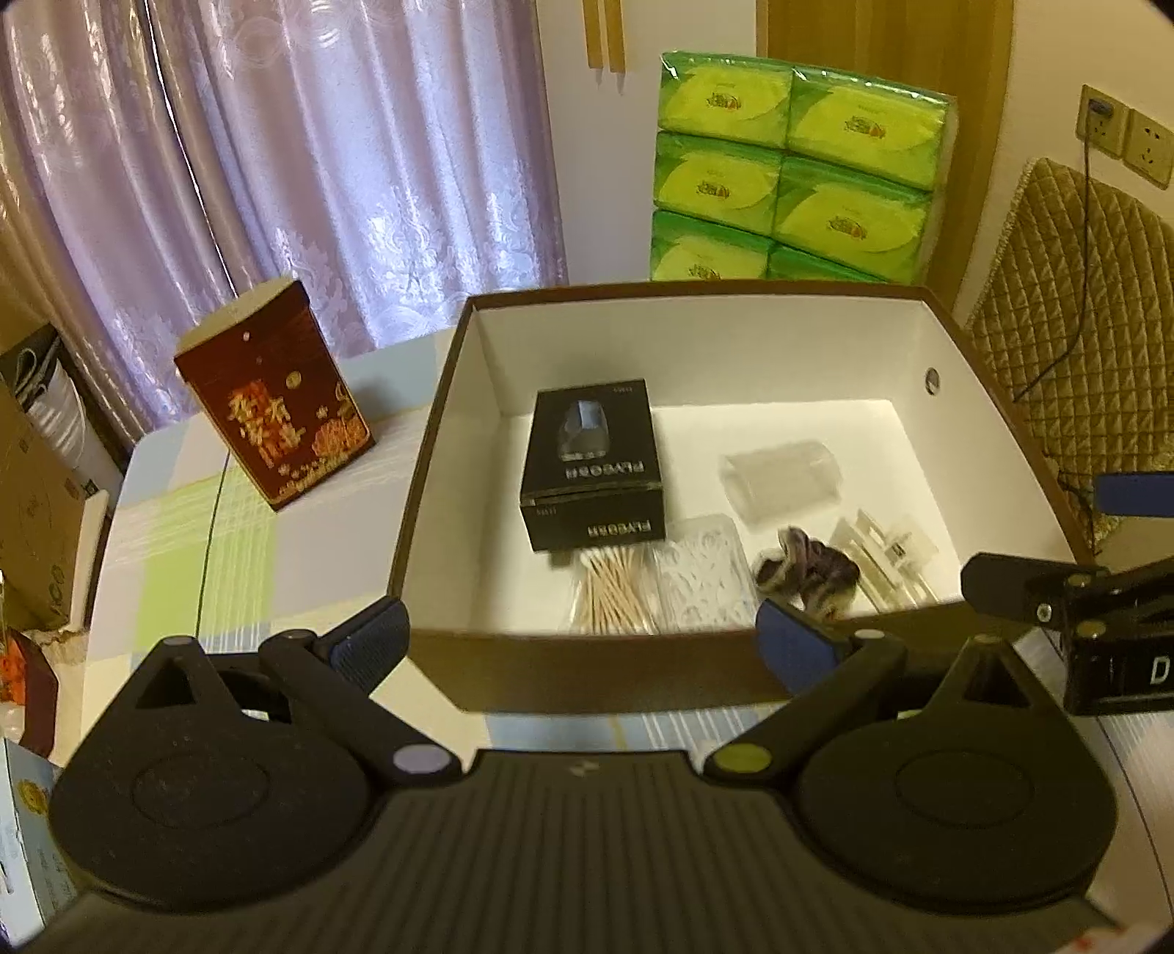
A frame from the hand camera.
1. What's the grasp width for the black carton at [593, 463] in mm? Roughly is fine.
79
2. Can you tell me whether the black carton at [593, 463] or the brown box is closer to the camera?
brown box
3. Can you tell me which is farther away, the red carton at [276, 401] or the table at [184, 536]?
table
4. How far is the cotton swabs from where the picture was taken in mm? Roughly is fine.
304
